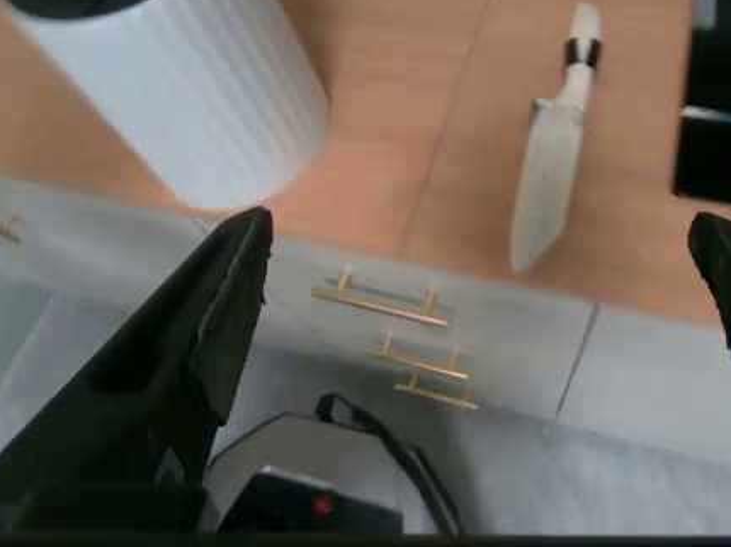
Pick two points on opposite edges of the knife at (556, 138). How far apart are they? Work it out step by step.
Actual size: about 4.0 cm
Edges: (529, 133), (580, 143)
Apparent size = sqrt((580 - 529)^2 + (143 - 133)^2) = 52 px
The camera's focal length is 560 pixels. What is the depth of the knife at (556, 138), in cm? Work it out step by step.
Depth = focal length * actual size / apparent size = 560 * 4.0 / 52 = 43.1 cm
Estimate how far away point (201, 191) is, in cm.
42.4
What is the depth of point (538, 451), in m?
1.048
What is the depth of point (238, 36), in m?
0.358
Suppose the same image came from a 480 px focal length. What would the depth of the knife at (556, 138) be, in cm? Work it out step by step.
Depth = focal length * actual size / apparent size = 480 * 4.0 / 52 = 36.9 cm
